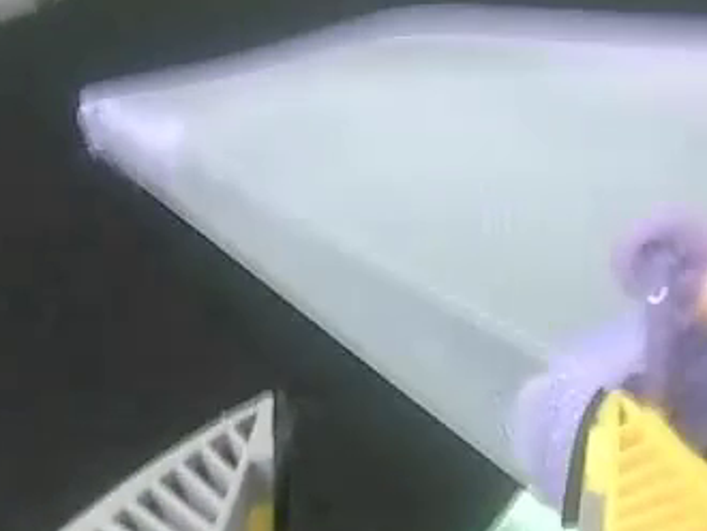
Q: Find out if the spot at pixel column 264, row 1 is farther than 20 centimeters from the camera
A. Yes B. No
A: A.
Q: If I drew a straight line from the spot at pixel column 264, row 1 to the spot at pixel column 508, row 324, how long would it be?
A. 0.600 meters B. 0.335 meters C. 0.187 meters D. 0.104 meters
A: C.
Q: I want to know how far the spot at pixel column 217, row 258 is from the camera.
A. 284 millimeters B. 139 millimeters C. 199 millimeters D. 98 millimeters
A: A.
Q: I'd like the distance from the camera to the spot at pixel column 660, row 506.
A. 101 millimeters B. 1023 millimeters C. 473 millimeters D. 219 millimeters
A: A.
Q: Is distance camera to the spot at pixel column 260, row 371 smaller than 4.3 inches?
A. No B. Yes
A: A.
